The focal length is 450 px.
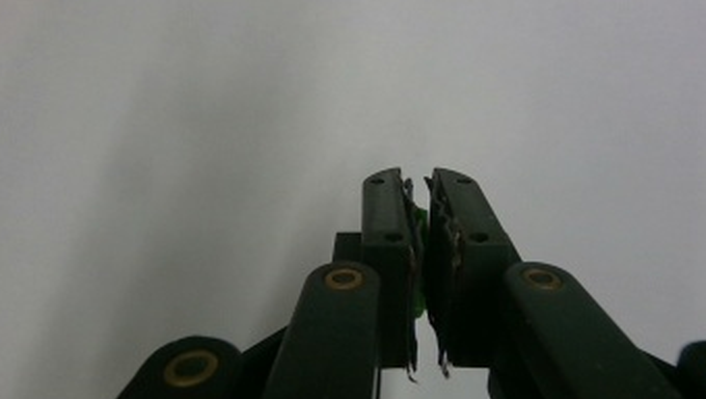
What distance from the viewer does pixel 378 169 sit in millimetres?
154

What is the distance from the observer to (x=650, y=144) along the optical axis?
158 millimetres

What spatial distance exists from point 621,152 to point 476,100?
0.056 metres

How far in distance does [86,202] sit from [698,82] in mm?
224

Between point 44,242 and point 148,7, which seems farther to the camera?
point 148,7

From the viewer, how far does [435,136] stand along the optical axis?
15.7 centimetres

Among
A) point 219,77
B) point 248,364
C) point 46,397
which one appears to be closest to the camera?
point 248,364

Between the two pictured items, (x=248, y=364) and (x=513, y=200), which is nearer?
(x=248, y=364)

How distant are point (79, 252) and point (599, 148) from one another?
178 mm

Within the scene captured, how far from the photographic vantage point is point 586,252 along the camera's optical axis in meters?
0.148

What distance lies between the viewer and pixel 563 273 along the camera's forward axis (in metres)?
0.073

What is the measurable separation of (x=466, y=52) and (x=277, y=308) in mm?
113

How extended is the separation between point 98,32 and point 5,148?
0.051 meters

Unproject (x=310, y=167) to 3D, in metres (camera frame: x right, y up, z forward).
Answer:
(-0.014, 0.011, 0.154)

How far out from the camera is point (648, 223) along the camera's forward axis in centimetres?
15.1

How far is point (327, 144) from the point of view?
0.156 meters

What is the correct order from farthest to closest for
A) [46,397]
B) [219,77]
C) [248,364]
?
[219,77] → [46,397] → [248,364]

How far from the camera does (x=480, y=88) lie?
0.162m

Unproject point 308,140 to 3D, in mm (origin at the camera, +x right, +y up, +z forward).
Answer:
(-15, 20, 156)

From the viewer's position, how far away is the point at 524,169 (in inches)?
6.10

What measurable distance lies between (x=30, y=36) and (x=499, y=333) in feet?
0.603

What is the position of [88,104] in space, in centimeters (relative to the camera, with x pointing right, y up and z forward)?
(-9.1, 3.3, 15.8)
